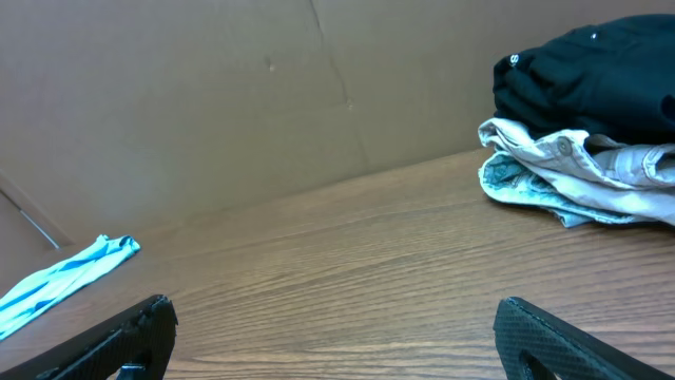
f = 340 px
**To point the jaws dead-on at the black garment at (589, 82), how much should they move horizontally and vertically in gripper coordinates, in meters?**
right 0.231m, then up 0.031m

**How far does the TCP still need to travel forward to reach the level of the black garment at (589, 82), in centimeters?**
roughly 25.2cm

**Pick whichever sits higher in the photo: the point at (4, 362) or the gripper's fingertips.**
the gripper's fingertips

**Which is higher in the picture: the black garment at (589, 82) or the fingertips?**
the black garment at (589, 82)

